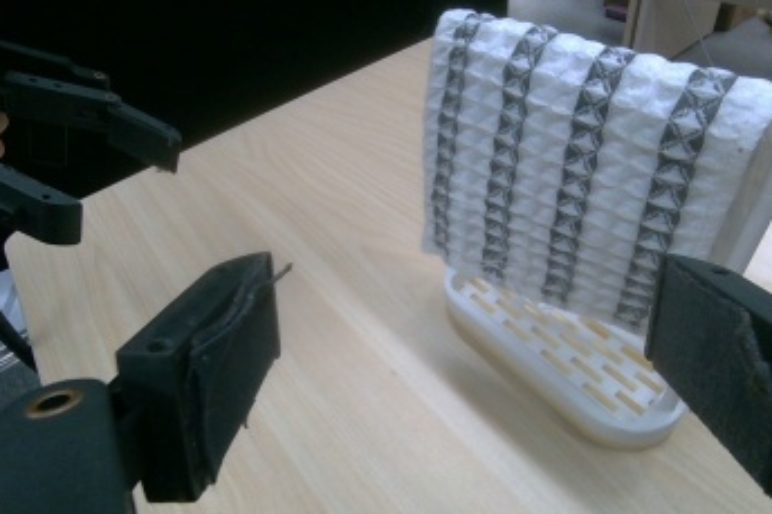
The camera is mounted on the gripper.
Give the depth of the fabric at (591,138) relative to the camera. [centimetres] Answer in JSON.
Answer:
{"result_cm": 18.3}
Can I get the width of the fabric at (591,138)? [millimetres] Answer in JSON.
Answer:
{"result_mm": 132}
